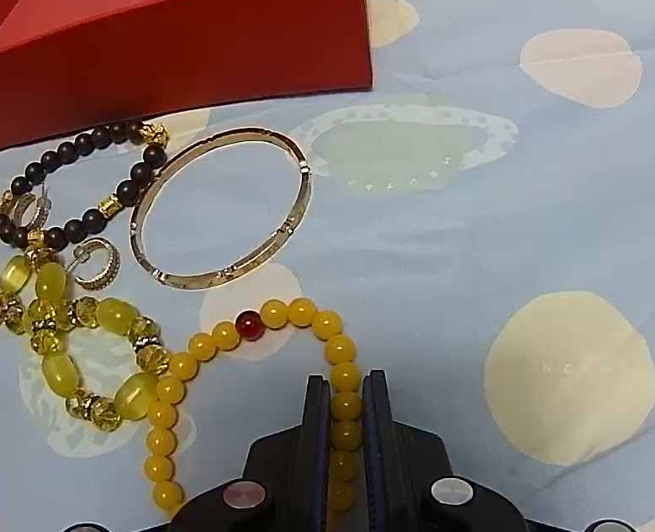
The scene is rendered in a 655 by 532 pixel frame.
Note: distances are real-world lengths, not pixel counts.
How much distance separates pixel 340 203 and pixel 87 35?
0.10m

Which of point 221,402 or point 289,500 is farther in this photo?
point 221,402

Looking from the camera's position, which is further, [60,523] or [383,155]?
[383,155]

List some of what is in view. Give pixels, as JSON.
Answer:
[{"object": "chunky yellow-green bracelet", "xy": [84, 348]}, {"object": "black bead bracelet", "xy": [92, 188]}, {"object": "gold bangle", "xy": [223, 218]}, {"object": "yellow bead bracelet", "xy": [252, 365]}]

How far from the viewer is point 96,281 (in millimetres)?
157

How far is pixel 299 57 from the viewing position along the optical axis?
160mm

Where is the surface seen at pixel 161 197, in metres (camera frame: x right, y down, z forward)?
(-0.056, -0.023, 0.168)

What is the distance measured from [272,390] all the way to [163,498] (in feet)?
0.13

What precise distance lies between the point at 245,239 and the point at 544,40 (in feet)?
0.44

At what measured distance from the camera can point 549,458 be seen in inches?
4.35

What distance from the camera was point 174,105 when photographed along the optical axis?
0.18 metres

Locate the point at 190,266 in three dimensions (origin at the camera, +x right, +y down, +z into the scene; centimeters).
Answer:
(-4.1, 0.0, 15.3)

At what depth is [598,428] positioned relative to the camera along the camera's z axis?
111 millimetres

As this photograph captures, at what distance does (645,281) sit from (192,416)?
12.9cm

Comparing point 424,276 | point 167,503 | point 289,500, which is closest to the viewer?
point 289,500

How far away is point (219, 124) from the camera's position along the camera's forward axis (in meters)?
0.18

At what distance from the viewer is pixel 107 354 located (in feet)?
0.47

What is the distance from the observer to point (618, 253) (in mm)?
131
